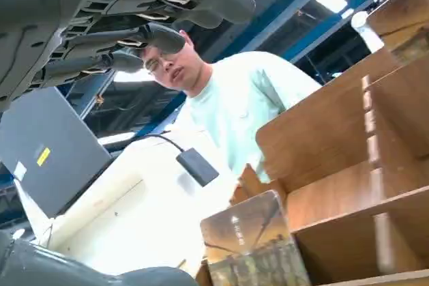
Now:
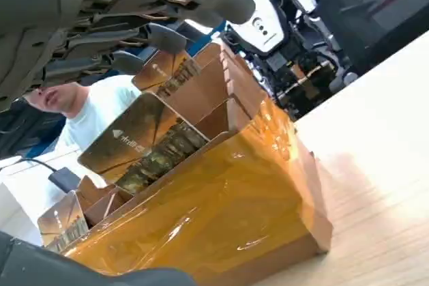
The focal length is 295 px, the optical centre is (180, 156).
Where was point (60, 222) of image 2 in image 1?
[241, 235]
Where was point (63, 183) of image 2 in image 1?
[192, 166]
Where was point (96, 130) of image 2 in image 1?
[218, 111]
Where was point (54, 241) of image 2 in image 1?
[229, 261]
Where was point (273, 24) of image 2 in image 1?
out of view
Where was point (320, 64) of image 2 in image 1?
out of view
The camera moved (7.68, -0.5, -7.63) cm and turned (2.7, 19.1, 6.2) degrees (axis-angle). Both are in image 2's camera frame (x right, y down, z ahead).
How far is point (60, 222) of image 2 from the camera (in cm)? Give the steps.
In image 1: (241, 235)
Lens distortion: small
Corrected for the turn = (241, 235) rotated by (-2.7, -19.1, -6.2) degrees = (151, 247)
Disparity in x = 151 - 60 = 91 px
Pixels from centre = 151 - 180 = -29 px
Depth = (focal length * move right - pixels from centre * move ahead) / disparity = (295 * 7.68 - (-29) * (-7.63)) / 91 = (2265.6 - 221.27) / 91 = 2044.33 / 91 = 22.5 cm
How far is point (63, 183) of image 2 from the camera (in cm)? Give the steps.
In image 1: (192, 166)
Lens distortion: small
Corrected for the turn = (192, 166) rotated by (-2.7, -19.1, -6.2) degrees = (93, 185)
Disparity in x = 93 - 63 = 30 px
Pixels from centre = 93 - 180 = -87 px
Depth = (focal length * move right - pixels from centre * move ahead) / disparity = (295 * 7.68 - (-87) * (-7.63)) / 30 = (2265.6 - 663.81) / 30 = 1601.79 / 30 = 53.4 cm
